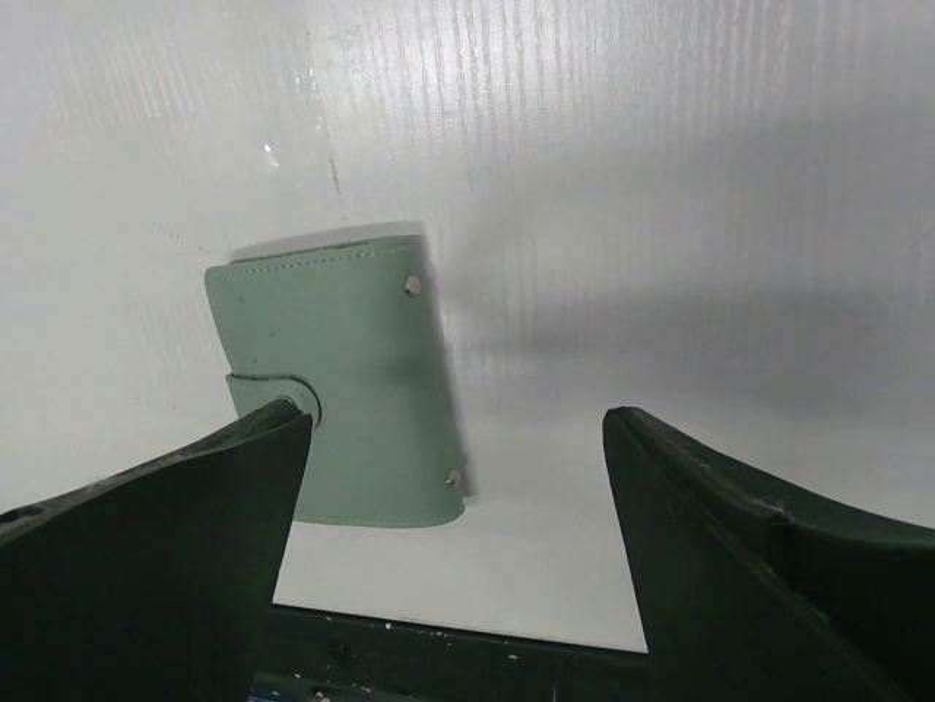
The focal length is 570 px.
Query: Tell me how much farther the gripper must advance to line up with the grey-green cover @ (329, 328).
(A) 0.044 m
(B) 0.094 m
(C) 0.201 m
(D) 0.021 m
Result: A
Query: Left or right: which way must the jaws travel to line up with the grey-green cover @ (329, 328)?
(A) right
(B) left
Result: B
